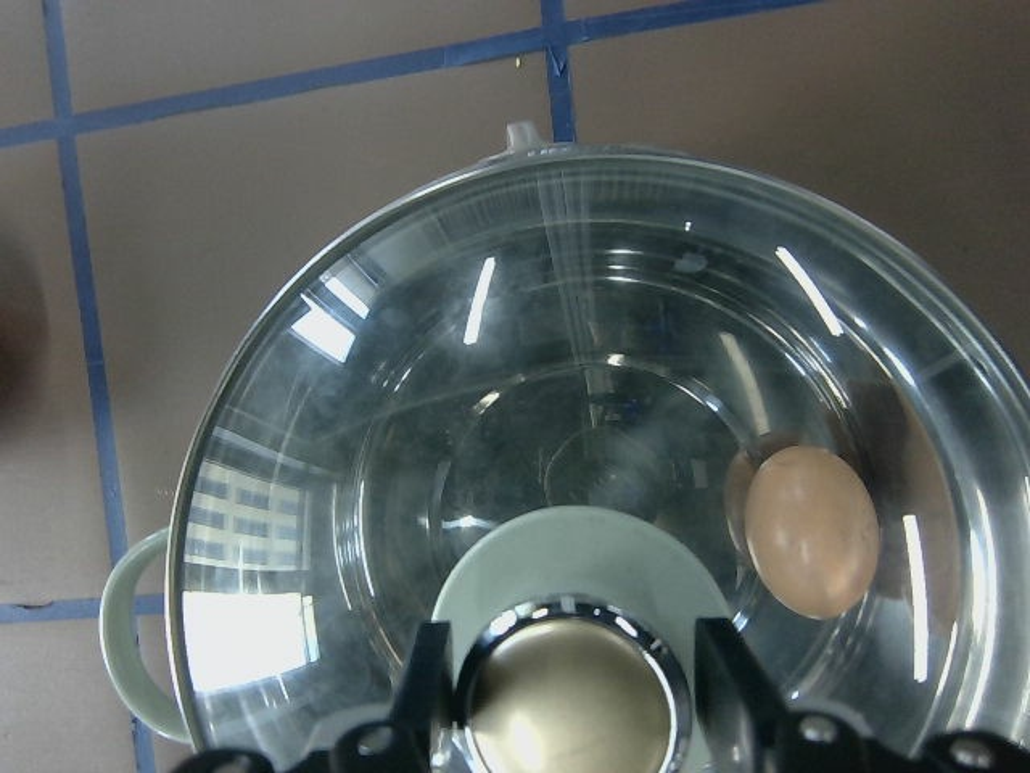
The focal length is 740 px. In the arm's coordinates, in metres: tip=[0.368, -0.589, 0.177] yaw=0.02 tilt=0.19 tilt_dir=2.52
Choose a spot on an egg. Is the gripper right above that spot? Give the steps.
Egg: at (810, 514)
Where the gripper would land: (575, 661)
Offset right in the image ~ 0.069 m
Offset up in the image ~ 0.018 m
Image right, in the arm's axes = (cos(yaw), sin(yaw)) = (cos(0.02), sin(0.02)) = (1.000, 0.020)
Image up, in the arm's axes = (-sin(yaw), cos(yaw)) = (-0.020, 1.000)
Move = offset right * image right + offset up * image up = 0.069 * (1.000, 0.020) + 0.018 * (-0.020, 1.000) = (0.069, 0.019) m
New position = tip + move = (0.368, -0.589) + (0.069, 0.019) = (0.437, -0.570) m
Length of the move = sqrt(0.069**2 + 0.019**2) = 0.072 m
Lined up (within 0.02 m)? 0.072 >= 0.02, so no
